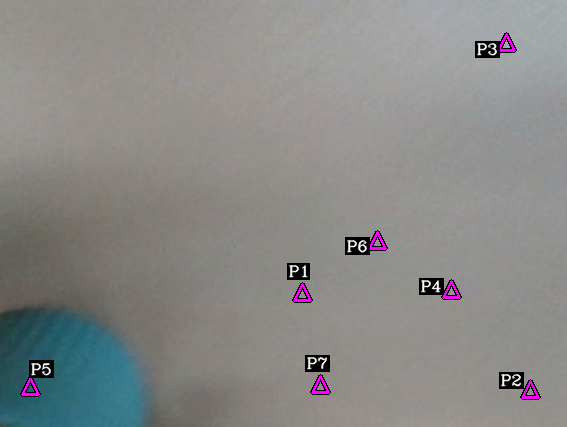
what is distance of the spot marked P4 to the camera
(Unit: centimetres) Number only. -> 30.3
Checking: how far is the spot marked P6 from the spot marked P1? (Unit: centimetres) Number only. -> 3.5
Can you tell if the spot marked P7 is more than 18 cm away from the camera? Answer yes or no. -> Yes.
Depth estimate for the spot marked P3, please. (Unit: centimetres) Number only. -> 28.8
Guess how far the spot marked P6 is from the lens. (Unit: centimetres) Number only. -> 29.8
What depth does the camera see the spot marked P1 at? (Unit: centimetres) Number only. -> 30.0
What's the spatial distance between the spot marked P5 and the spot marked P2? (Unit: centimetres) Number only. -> 20.0
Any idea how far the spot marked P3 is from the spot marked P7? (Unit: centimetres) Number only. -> 14.8
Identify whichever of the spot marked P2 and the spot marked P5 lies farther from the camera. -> spot marked P2
